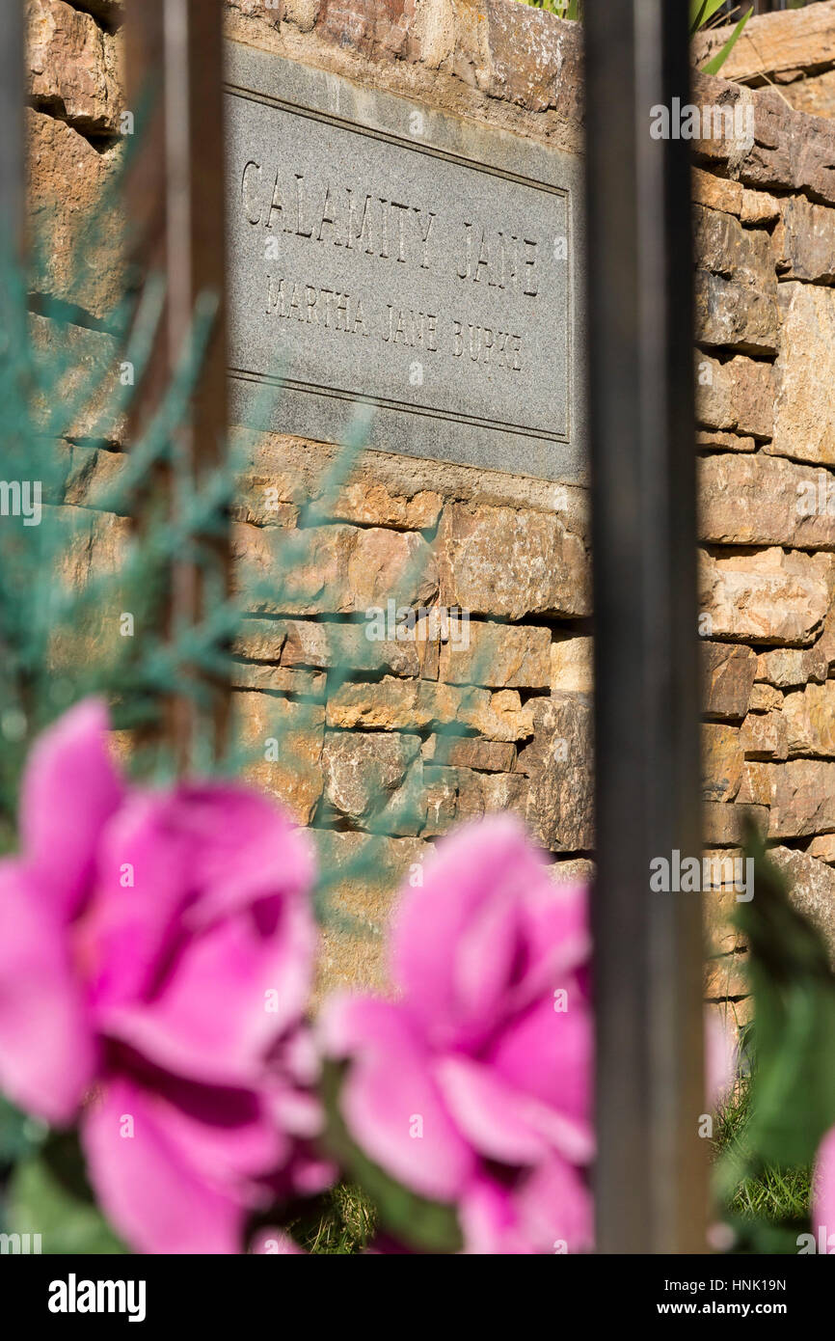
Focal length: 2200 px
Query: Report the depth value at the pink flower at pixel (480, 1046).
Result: approximately 19.4 inches
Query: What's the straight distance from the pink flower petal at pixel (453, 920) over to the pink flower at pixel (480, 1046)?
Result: approximately 1.2 inches
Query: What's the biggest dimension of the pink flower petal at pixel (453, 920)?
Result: approximately 2.0 inches
